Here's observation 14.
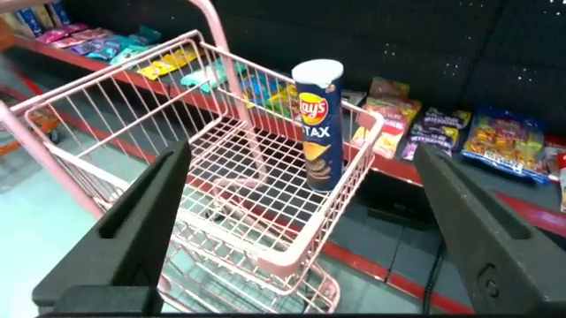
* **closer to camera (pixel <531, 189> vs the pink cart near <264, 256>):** pink cart near <264, 256>
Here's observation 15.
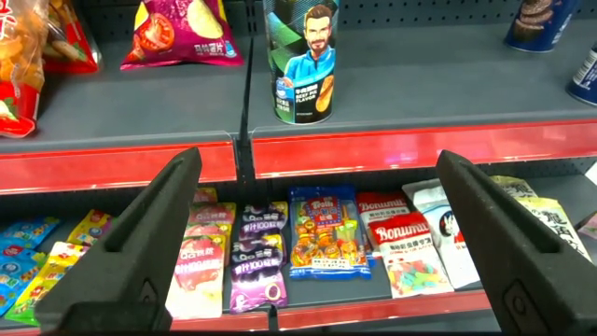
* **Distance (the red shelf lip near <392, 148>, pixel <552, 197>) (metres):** 0.745
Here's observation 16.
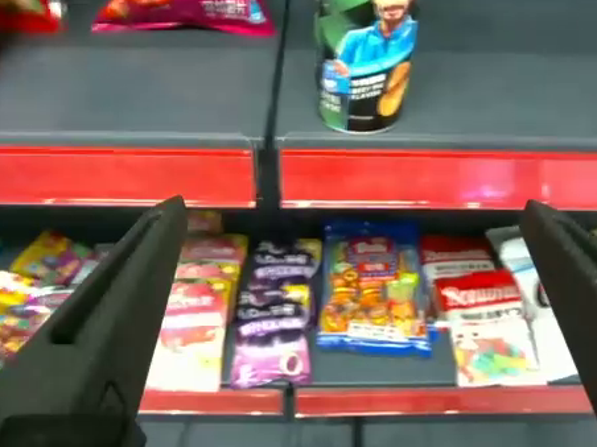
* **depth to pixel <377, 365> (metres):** 0.600
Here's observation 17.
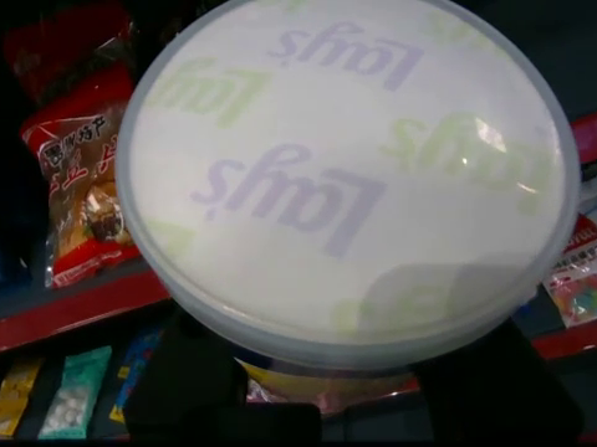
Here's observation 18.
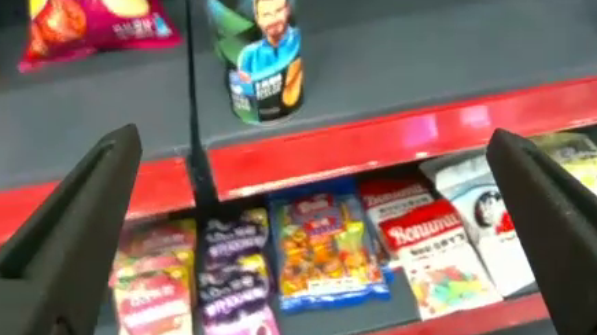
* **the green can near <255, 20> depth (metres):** 0.291
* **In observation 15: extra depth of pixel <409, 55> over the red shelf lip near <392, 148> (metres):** 0.136
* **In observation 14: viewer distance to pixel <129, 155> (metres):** 1.532
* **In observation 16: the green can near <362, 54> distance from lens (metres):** 0.254
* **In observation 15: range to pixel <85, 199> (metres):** 0.730
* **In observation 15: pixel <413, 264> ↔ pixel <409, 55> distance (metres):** 0.406
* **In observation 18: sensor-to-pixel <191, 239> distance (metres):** 0.753
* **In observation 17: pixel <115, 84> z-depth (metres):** 0.548
